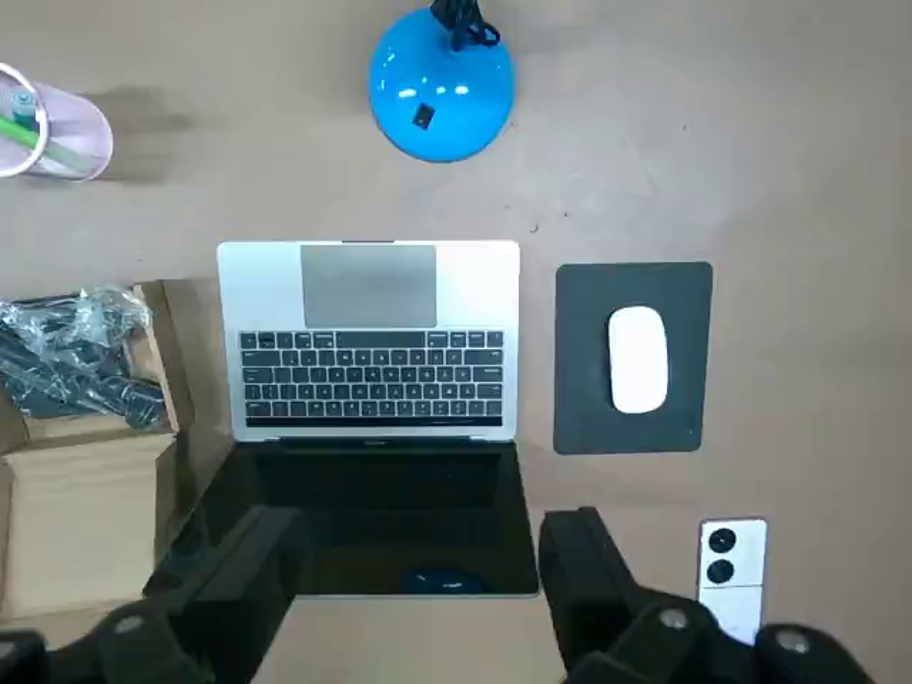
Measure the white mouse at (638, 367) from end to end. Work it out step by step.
Physical size: about 11.1 cm
Endpoints: (638, 307), (638, 412)
Size in the image = 412 - 307 = 105 px
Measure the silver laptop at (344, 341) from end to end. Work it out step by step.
Physical size: about 30.5 cm
Endpoints: (225, 341), (517, 341)
Size in the image = 517 - 225 = 292 px
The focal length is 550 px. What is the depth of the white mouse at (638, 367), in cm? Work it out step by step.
Depth = focal length * physical size / size in the image = 550 * 11.1 / 105 = 58.1 cm
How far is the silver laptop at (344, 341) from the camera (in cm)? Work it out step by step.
Depth = focal length * physical size / size in the image = 550 * 30.5 / 292 = 57.4 cm
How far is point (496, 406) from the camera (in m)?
0.590
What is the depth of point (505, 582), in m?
0.418
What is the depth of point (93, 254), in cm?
55.8
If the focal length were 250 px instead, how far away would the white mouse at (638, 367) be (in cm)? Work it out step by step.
Depth = focal length * physical size / size in the image = 250 * 11.1 / 105 = 26.4 cm
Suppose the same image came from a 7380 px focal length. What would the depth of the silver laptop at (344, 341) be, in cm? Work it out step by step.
Depth = focal length * physical size / size in the image = 7380 * 30.5 / 292 = 770.9 cm
